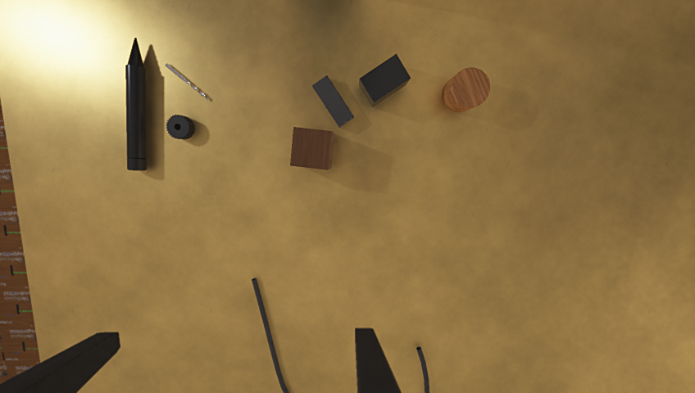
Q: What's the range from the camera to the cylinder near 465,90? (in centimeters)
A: around 29.6 centimeters
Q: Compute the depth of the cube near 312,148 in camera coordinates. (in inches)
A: around 11.9 inches
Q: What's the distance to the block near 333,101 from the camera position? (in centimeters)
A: around 32.0 centimeters
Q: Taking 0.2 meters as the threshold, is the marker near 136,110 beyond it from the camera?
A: yes
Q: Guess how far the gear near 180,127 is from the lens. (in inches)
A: around 13.4 inches
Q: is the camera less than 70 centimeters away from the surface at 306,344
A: yes
